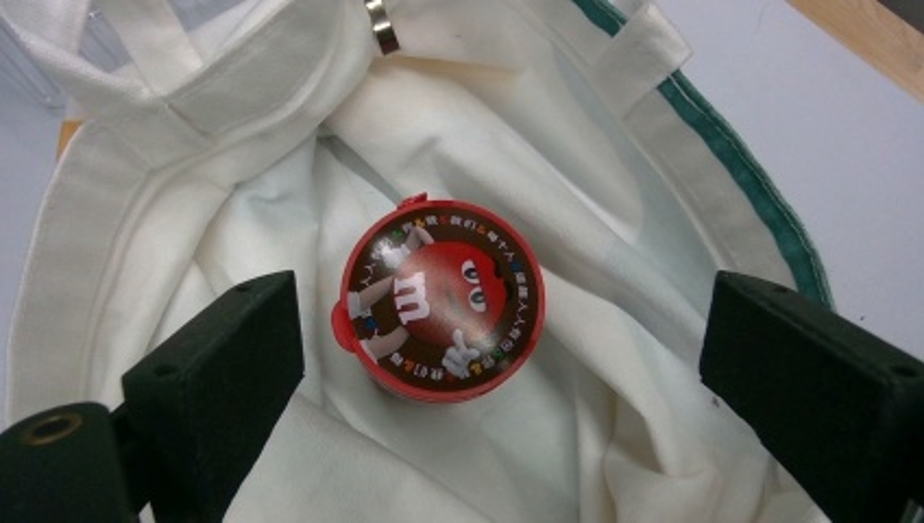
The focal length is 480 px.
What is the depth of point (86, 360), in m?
0.161
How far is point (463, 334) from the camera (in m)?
0.142
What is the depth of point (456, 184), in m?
0.201
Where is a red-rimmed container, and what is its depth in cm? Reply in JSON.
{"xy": [436, 314], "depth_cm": 14.2}
